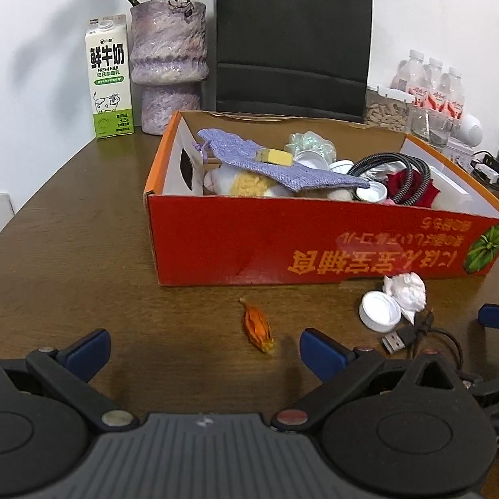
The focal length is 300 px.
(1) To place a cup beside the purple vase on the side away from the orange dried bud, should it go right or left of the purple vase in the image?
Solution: Left
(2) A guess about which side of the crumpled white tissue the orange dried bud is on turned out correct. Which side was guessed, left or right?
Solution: Left
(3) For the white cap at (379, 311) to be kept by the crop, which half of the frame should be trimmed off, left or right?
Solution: Left
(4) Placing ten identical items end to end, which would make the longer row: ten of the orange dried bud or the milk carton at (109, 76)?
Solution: The milk carton
